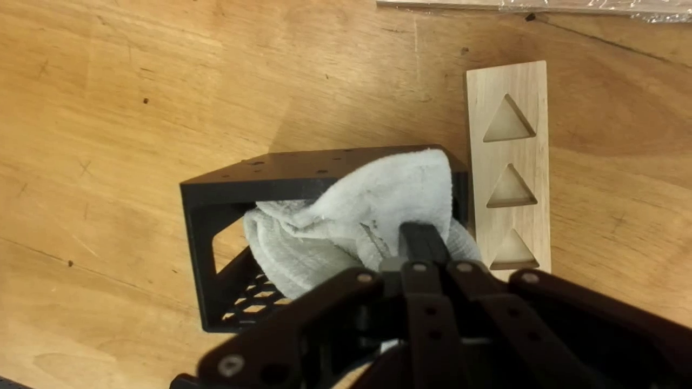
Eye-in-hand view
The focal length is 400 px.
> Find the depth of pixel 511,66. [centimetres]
approximately 26.9 centimetres
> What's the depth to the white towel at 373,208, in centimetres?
approximately 17.2 centimetres
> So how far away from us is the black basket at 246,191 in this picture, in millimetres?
approximately 194 millimetres
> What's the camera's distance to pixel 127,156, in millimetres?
approximately 332 millimetres
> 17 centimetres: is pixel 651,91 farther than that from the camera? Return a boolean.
true
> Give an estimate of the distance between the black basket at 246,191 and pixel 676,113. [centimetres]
approximately 29.4 centimetres
